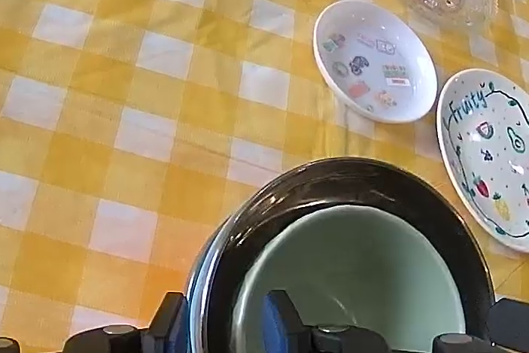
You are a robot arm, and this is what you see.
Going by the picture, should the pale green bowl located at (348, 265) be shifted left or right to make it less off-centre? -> left
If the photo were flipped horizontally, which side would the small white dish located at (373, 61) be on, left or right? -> left
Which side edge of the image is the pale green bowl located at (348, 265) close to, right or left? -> right
